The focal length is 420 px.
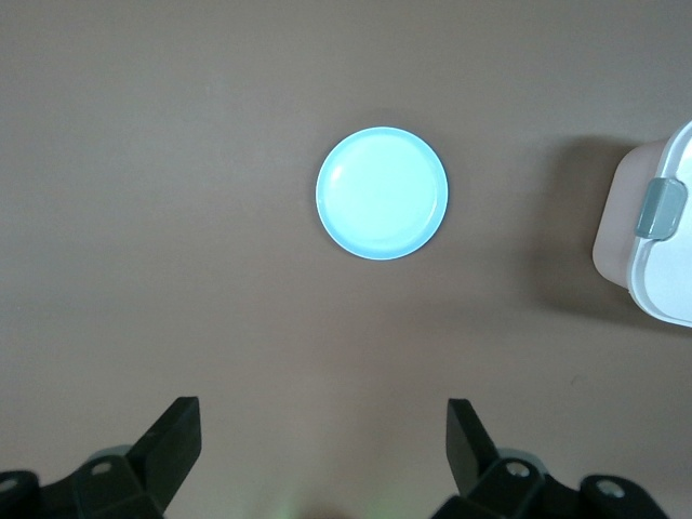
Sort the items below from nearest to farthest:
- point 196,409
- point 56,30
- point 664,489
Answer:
point 196,409, point 56,30, point 664,489

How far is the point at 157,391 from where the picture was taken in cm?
67.5

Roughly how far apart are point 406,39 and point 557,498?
0.601 meters

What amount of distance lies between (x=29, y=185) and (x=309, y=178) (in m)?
0.428

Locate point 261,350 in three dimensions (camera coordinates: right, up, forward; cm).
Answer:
(-13.8, -13.6, 65.6)

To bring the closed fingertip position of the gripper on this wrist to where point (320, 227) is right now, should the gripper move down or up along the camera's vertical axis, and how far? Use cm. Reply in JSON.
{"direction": "up", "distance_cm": 11.6}

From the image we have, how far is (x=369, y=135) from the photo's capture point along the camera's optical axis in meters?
0.587

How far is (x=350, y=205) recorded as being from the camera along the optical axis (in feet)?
1.996

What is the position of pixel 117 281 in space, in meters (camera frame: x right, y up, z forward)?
(-0.362, -0.027, 0.649)

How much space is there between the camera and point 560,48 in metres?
0.568

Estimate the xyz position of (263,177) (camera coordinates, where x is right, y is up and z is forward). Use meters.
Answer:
(-0.126, 0.127, 0.614)

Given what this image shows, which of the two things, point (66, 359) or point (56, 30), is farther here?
point (66, 359)

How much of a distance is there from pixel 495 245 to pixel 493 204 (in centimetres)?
6.0

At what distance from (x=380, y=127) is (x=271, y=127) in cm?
15.5

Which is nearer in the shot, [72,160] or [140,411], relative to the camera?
[72,160]

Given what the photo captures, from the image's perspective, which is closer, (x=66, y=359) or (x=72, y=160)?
(x=72, y=160)

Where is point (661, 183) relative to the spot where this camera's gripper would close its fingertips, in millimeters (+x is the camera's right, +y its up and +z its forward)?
(344, 149, 281)

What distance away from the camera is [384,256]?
1.995 ft

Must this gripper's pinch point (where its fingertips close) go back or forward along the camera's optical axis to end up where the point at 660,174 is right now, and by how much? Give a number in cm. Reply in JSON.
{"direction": "forward", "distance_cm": 28.7}

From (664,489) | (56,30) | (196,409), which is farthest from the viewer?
(664,489)

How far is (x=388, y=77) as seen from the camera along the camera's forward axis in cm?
58.5

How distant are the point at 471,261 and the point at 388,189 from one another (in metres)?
0.162

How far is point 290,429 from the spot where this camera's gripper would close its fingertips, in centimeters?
55.7

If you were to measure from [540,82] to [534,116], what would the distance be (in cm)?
4.5

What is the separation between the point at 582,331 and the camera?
628 millimetres

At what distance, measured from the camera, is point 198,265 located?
639 mm

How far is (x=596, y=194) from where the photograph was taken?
596mm
